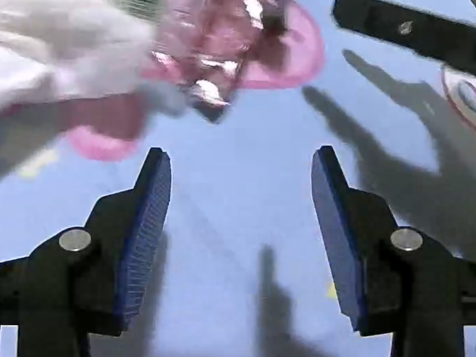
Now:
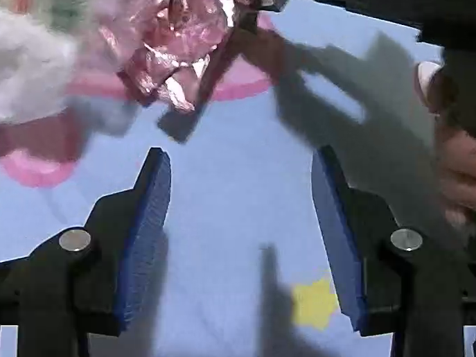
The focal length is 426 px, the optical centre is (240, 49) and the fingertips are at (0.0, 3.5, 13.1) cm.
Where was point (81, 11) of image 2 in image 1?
out of view
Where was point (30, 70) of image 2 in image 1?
[108, 49]
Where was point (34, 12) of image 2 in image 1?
out of view
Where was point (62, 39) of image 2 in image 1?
[140, 22]
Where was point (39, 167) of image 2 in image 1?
[103, 142]
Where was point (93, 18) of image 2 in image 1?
[170, 5]
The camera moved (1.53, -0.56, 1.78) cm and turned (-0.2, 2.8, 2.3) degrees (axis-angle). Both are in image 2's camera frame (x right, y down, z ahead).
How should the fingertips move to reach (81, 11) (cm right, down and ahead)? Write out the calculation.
In image 1: out of view, so can't triangulate
Estimated depth ≈ 13.4 cm
Right of the camera ≈ -5.3 cm
Down from the camera ≈ -1.3 cm
Offset = (right, down, depth) − fingertips = (-5.3, -1.3, 13.4) − (0.0, 3.5, 13.1) = (-5.3, -4.8, 0.3) cm
Between the fingers? no
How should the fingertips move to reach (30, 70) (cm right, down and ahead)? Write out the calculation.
In image 1: (108, 49)
Lens distortion: too large to triangulate
Estimated depth ≈ 13.3 cm
Right of the camera ≈ -7.2 cm
Down from the camera ≈ 0.7 cm
Offset = (right, down, depth) − fingertips = (-7.2, 0.7, 13.3) − (0.0, 3.5, 13.1) = (-7.2, -2.8, 0.2) cm
Between the fingers? no
